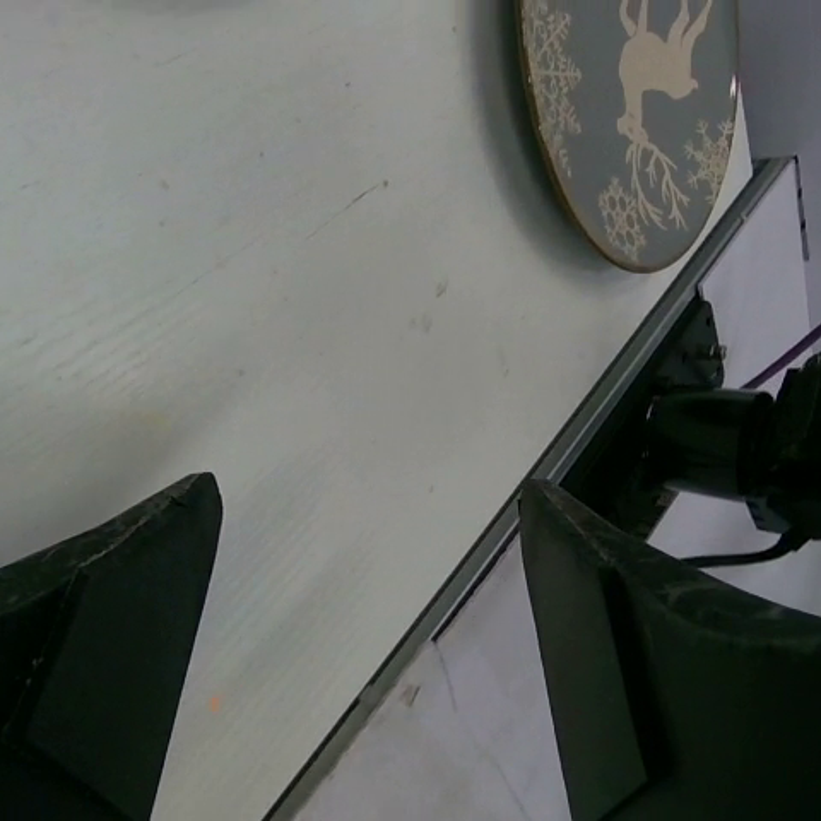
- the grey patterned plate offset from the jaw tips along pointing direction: 26.4 centimetres
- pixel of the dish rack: No dish rack in view
